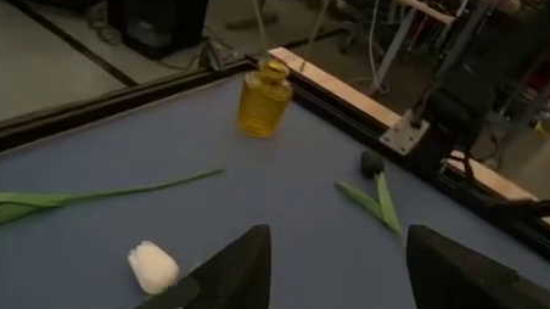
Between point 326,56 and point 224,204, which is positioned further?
point 326,56

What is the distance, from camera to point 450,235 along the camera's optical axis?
537 mm

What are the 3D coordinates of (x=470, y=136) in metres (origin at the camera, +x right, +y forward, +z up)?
(0.300, 0.583, 0.027)

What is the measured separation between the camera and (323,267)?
425mm

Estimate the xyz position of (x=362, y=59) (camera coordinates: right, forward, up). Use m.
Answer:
(0.797, 3.584, 0.866)

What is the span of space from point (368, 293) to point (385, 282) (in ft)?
0.104

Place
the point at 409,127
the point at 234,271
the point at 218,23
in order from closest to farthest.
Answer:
the point at 234,271 < the point at 409,127 < the point at 218,23

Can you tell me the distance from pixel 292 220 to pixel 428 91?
35.3 cm

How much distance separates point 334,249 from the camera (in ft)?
1.476

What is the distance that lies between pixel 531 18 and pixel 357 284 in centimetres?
47.6

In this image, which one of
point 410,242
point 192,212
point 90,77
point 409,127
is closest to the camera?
point 410,242

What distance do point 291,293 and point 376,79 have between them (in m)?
2.829

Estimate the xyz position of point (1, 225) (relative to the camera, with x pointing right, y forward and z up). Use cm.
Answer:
(-24.0, 36.3, -6.3)

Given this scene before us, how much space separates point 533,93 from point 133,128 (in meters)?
3.530

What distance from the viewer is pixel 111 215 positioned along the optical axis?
0.404 m

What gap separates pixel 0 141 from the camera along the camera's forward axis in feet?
1.411

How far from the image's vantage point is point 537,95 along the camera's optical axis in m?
2.850

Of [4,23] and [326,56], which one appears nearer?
[4,23]

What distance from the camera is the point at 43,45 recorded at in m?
2.275

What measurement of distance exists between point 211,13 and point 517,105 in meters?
2.677

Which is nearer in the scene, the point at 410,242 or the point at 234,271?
the point at 234,271

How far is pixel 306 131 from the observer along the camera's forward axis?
64.4 centimetres

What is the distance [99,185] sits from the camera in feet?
1.417
